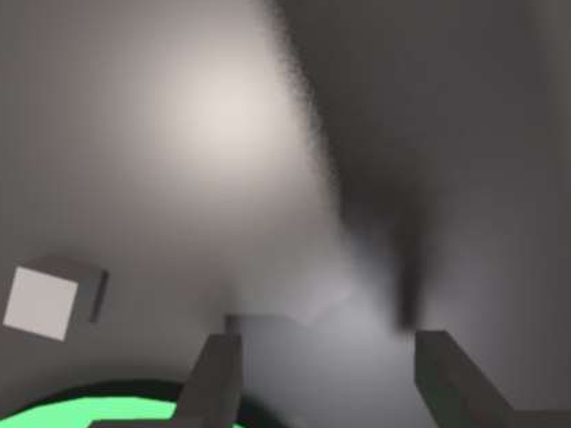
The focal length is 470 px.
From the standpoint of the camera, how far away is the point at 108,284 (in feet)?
0.573

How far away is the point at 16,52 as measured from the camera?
16.4 centimetres

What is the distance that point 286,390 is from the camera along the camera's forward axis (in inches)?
7.01

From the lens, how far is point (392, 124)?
0.163 m

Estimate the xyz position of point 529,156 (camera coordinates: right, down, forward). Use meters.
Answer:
(0.087, -0.020, 0.163)

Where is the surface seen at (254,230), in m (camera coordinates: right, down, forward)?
(-0.011, 0.006, 0.170)

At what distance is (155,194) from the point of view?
0.170 m

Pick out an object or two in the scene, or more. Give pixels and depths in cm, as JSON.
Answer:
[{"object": "cube", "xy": [53, 295], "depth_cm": 15.5}]

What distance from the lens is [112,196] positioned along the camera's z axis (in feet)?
0.559

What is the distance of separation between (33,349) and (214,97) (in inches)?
4.46

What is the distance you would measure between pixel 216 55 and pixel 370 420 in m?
0.144

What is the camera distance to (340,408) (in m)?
0.178

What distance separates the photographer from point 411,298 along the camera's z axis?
6.76 inches
